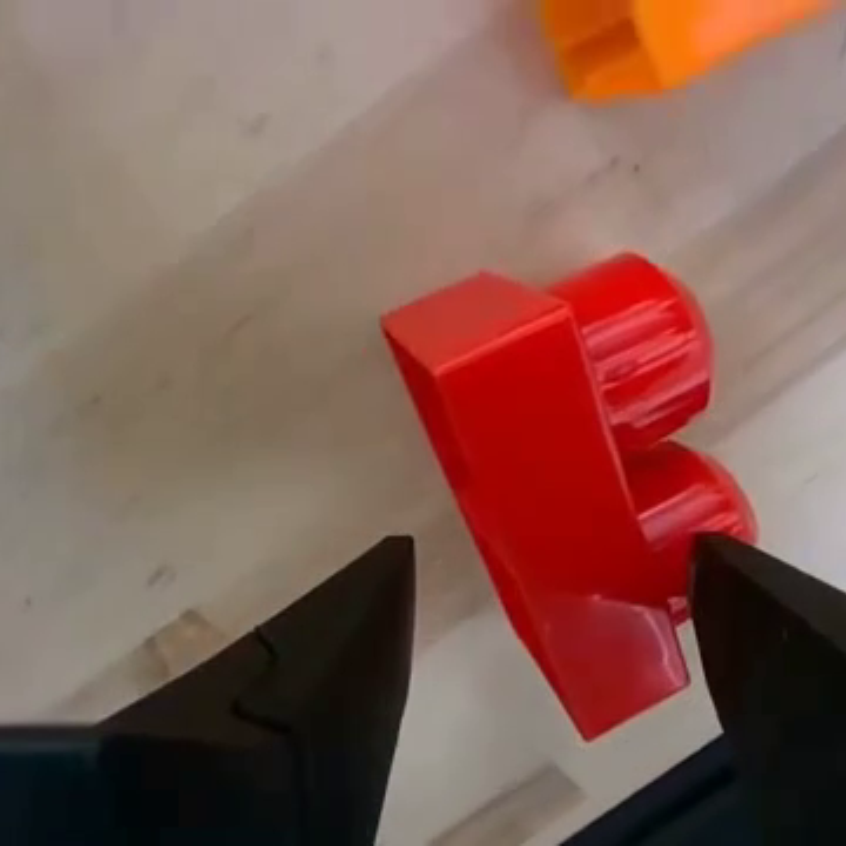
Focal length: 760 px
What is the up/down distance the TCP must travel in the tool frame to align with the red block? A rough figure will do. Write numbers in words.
Up: nineteen millimetres
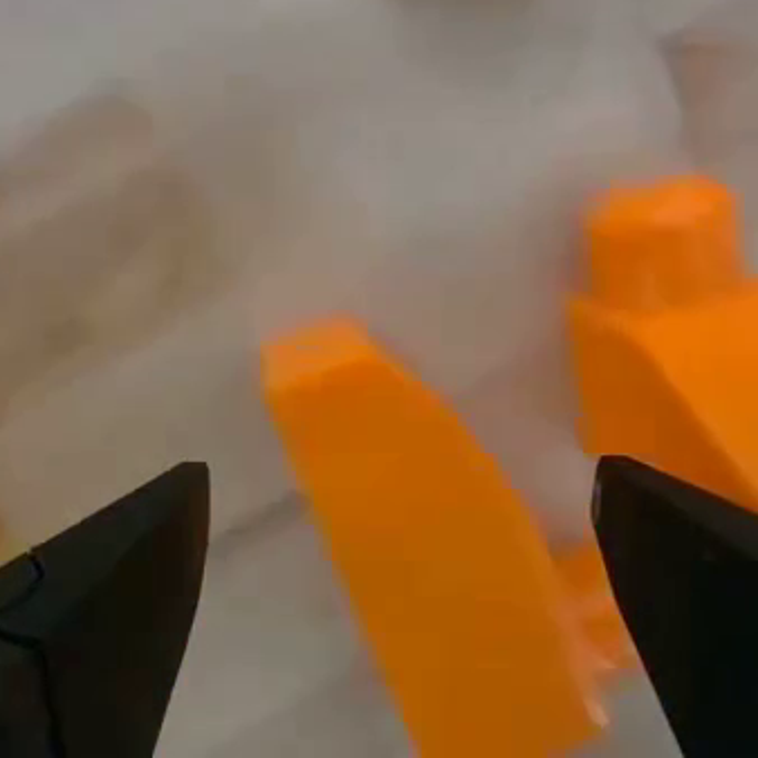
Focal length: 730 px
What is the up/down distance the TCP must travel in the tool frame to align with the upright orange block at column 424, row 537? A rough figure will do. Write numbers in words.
Down: sixteen millimetres
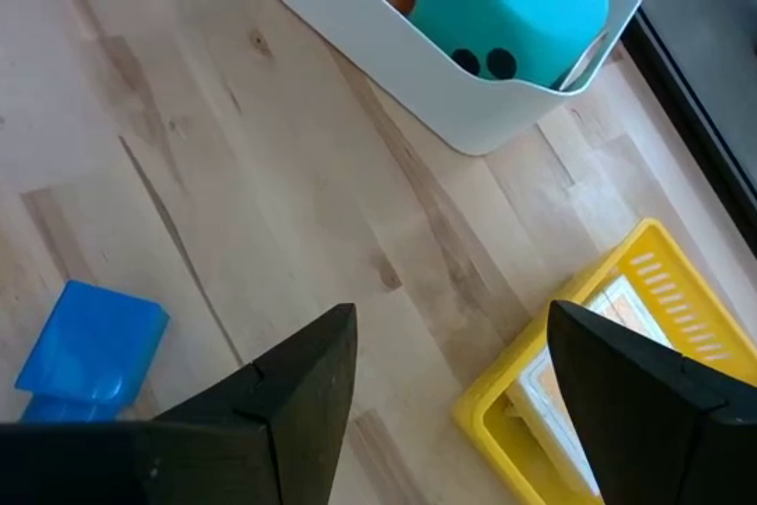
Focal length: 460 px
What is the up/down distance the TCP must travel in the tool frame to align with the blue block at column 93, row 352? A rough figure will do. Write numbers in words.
Down: thirty-three millimetres
